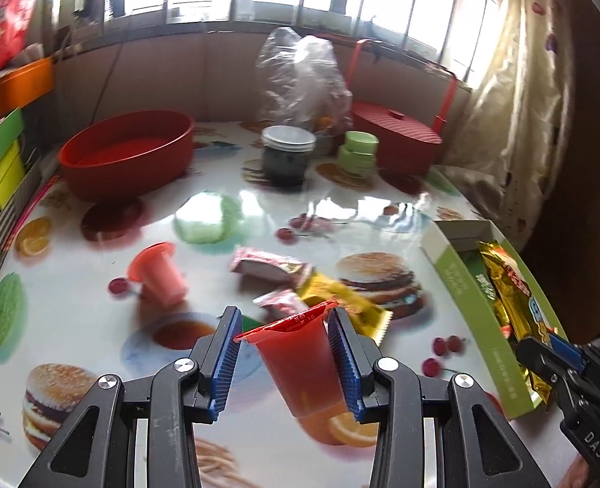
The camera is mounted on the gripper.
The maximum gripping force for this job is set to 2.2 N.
Operator: What distance separates the dark jar at (287, 155) from the red jelly cup at (302, 367) in metres? No need to be exact.
Robot: Around 0.29 m, point to point.
Operator: The red lidded basket at (396, 135): more than 1 m from the lens or not? Reply YES or NO.
Robot: NO
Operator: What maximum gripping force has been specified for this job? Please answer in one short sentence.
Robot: The maximum gripping force is 2.2 N.
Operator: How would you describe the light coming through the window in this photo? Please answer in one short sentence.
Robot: The light from the window is very bright and appears overexposed.
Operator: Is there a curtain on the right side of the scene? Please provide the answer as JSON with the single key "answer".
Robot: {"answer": "yes"}
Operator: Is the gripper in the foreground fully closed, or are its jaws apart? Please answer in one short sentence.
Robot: The jaws of the gripper are apart, with a red cup between them.
Operator: Guess how far the plastic bag at (302, 75) is from the lens. [metres] No need to be exact.
Robot: Roughly 0.35 m from the viewpoint.
